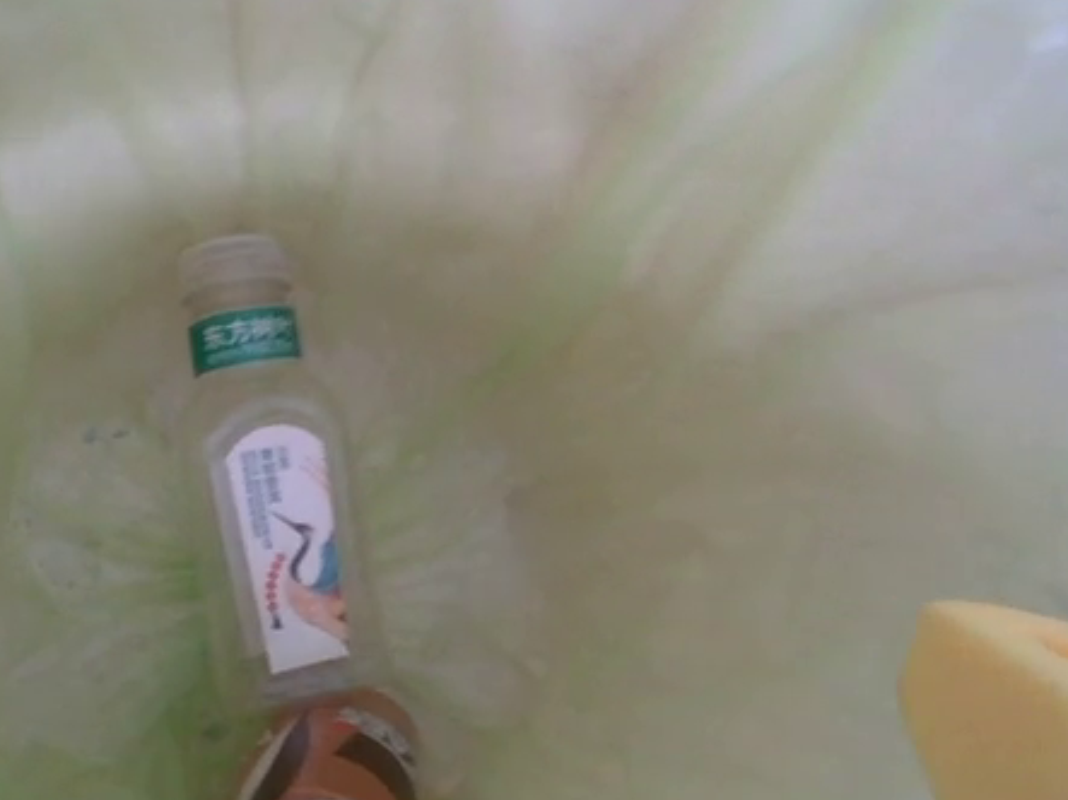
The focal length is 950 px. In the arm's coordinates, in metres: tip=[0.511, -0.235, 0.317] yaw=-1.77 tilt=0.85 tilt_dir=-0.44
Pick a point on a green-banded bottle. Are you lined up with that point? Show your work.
Green-banded bottle: pixel (280, 485)
Where the gripper would land, going straight down: (229, 657)
Gap right in the picture ≈ 0.012 m
Gap up in the picture ≈ 0.056 m
Picture right, in the arm's axes = (cos(yaw), sin(yaw)) = (cos(-1.77), sin(-1.77)) = (-0.198, -0.980)
Picture up, in the arm's axes = (-sin(yaw), cos(yaw)) = (0.980, -0.198)
Move = gap right · picture right + gap up · picture up = 0.012 · (-0.198, -0.980) + 0.056 · (0.980, -0.198) = (0.053, -0.023) m
New position = tip + move = (0.511, -0.235) + (0.053, -0.023) = (0.564, -0.258) m
Length of the move = √(0.053² + (-0.023)²) = 0.058 m
Lined up (within 0.02 m)? 0.058 ≥ 0.02, so no
